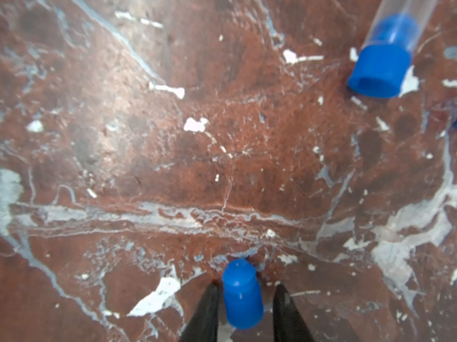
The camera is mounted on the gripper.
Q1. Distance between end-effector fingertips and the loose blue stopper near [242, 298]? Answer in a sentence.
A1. The gap from the gripper tips to the loose blue stopper near [242, 298] is around 0.009 meters.

